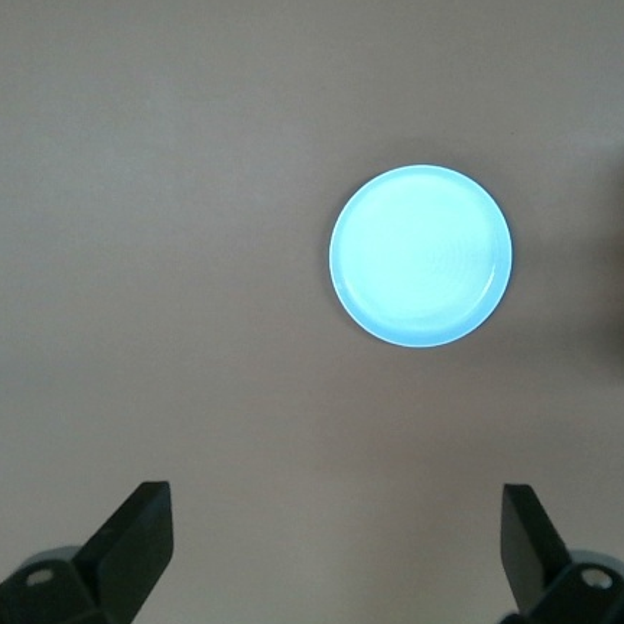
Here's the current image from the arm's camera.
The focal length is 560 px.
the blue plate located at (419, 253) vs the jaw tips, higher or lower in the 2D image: higher
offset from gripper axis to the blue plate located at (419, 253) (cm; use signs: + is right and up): (6, 8)
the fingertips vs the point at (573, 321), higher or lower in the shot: lower
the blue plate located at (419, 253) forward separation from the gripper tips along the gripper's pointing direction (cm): 43
